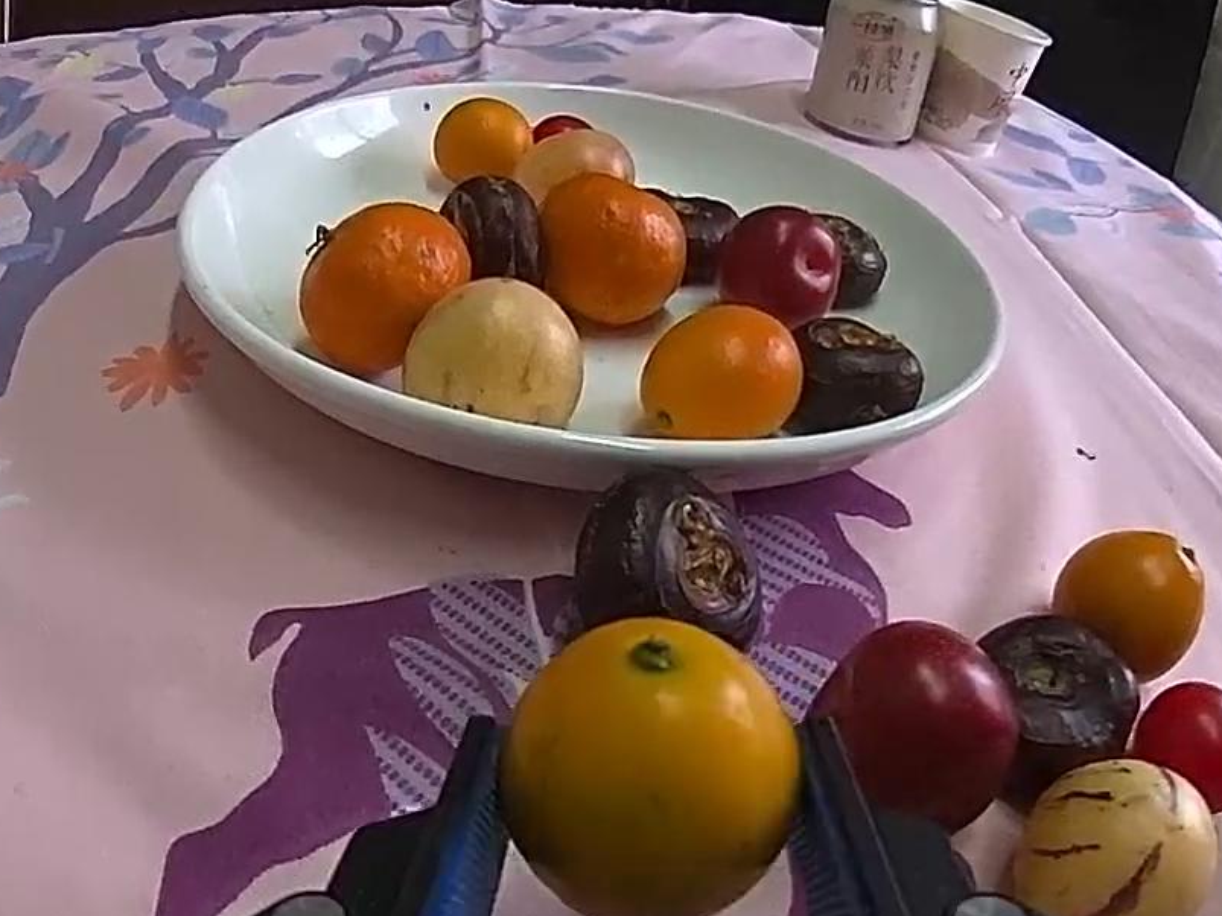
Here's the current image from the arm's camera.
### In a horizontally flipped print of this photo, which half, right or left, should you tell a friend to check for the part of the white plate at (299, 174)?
right

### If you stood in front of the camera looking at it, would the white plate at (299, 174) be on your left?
no

